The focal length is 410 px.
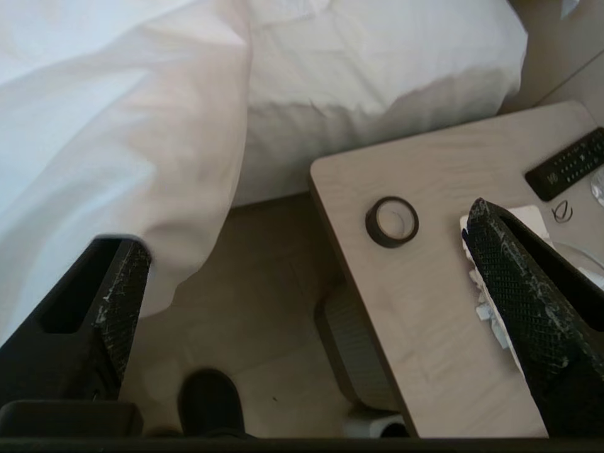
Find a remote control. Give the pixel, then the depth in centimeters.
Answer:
[572, 162], 55.4 centimeters

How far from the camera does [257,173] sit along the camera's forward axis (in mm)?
521

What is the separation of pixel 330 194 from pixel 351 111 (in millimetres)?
103

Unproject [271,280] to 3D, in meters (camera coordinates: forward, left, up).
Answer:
(0.924, 0.070, -0.122)

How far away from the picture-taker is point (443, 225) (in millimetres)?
487

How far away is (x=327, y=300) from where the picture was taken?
829mm

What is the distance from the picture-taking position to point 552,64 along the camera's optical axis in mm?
638

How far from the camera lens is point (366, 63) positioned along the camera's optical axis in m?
0.462

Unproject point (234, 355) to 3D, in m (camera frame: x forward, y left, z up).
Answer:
(0.864, 0.143, -0.276)

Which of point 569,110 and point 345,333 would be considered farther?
point 345,333

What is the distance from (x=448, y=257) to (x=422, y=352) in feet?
0.381

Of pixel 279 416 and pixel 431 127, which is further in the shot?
pixel 279 416

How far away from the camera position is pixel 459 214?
0.501 m

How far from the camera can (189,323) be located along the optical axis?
85.4cm

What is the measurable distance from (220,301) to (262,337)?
12.0 centimetres

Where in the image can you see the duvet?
(75, 158)

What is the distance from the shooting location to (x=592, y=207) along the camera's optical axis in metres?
0.552

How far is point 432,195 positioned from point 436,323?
0.494ft
